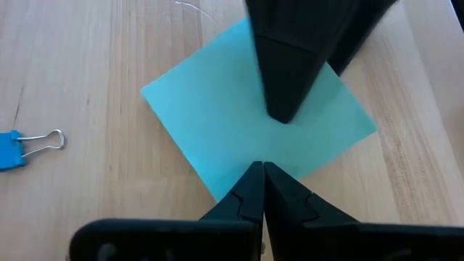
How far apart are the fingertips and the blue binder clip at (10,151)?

0.096 meters in a straight line.

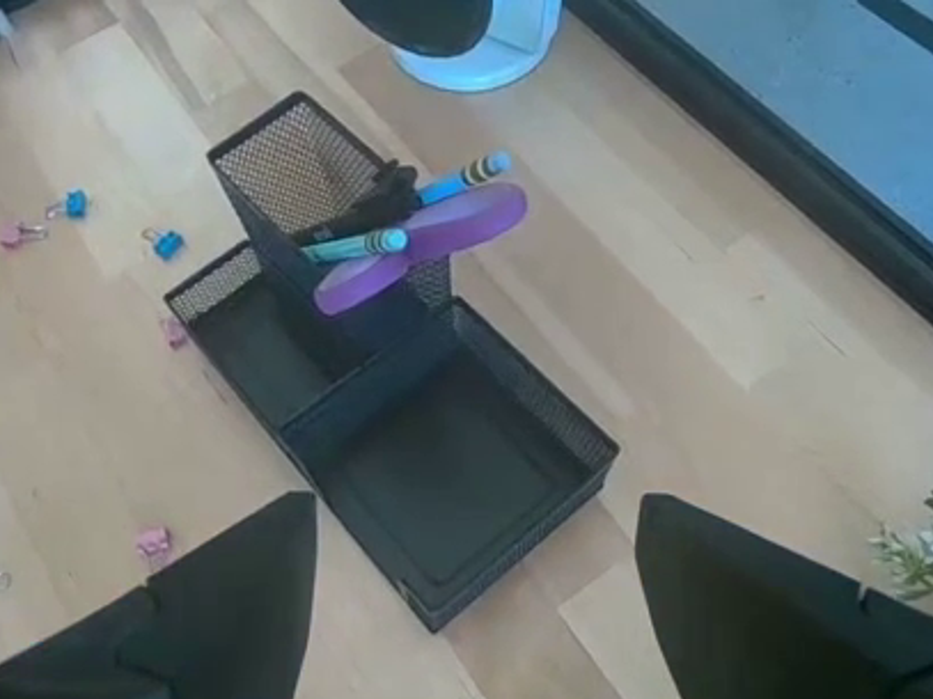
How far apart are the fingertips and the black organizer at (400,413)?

0.263 meters in a straight line.

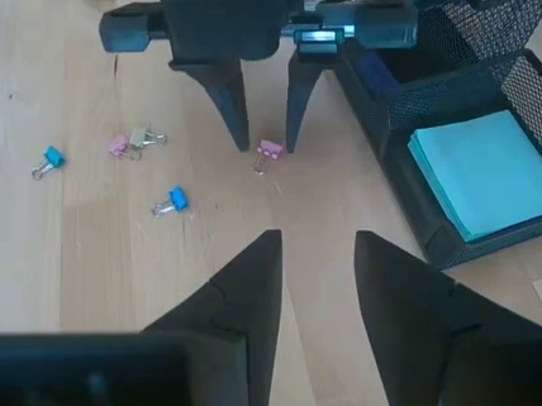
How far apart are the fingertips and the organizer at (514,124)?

0.228 meters in a straight line.

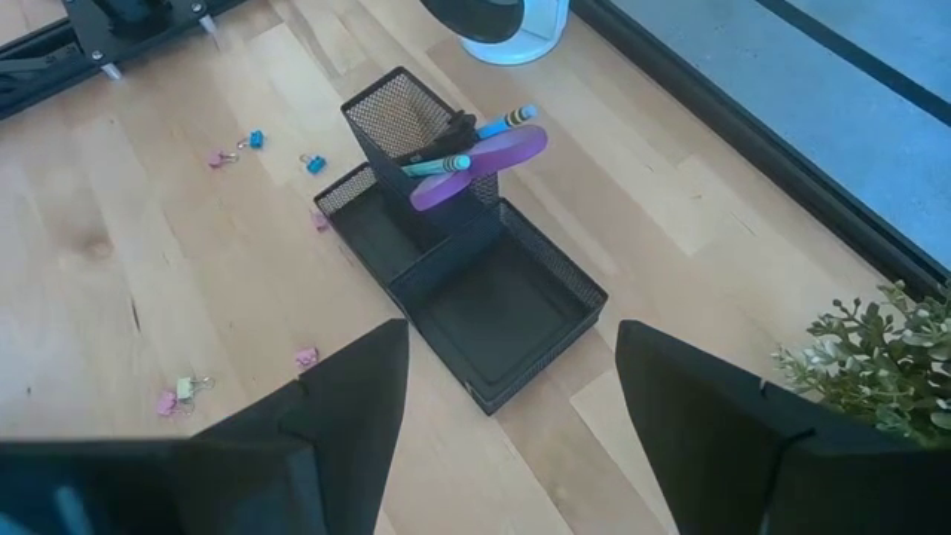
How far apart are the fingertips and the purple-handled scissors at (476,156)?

0.166 meters in a straight line.

